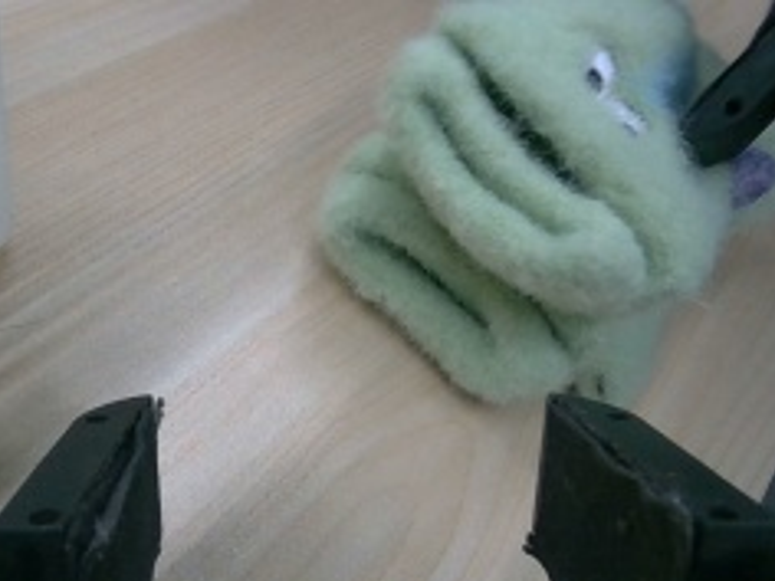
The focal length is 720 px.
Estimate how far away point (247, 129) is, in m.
0.184
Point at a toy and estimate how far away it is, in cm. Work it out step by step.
Location: (520, 182)
Opposite edges: (397, 53), (688, 294)
Size in pixels = sqrt((688 - 397)^2 + (294 - 53)^2) = 378 px
Real size ≈ 7.6 cm
Depth = focal length * real size / size in pixels = 720 * 7.6 / 378 = 14.5 cm
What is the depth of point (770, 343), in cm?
19.6
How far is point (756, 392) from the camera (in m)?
0.185
